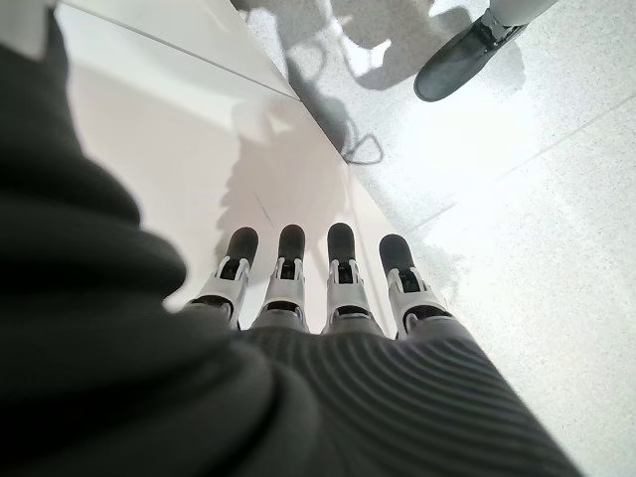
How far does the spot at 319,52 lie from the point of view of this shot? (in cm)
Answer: 55.3 centimeters.
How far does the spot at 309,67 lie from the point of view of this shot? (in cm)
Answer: 56.1 centimeters.
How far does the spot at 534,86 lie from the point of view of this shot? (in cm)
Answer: 48.2 centimeters.
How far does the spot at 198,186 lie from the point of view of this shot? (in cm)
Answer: 15.9 centimeters.
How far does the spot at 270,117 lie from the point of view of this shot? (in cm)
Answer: 32.6 centimeters.
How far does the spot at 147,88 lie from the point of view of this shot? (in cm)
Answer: 17.6 centimeters.
